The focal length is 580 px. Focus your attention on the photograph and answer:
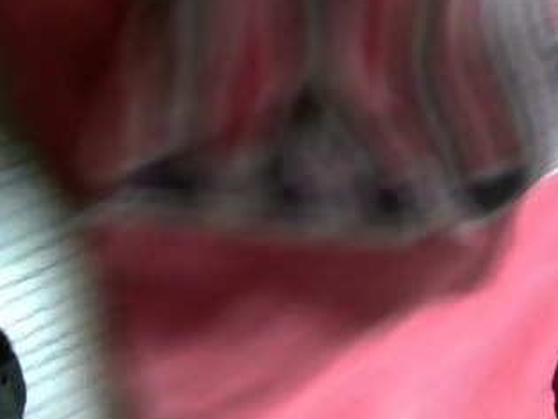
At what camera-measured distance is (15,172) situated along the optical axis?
8.5cm

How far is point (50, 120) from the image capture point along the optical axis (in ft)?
0.279

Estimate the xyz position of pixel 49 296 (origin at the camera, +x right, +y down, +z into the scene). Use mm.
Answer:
(-38, 14, 98)

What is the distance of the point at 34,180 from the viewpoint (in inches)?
3.46

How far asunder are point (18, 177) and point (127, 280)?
0.090ft

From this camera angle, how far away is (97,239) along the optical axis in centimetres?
9.8

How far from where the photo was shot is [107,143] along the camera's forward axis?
9.0 centimetres

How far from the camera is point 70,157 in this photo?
0.090 metres

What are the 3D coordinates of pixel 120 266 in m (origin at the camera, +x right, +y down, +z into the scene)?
(-0.027, 0.010, 0.102)

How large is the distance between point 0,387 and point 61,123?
0.043 metres

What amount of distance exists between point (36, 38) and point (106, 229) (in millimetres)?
33

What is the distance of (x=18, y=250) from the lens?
0.091 metres

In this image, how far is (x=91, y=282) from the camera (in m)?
0.102

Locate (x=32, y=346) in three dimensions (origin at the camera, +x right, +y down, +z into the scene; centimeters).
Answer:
(-4.1, 2.3, 10.0)

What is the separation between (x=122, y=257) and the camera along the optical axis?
101mm

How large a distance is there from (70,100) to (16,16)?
1.4 centimetres
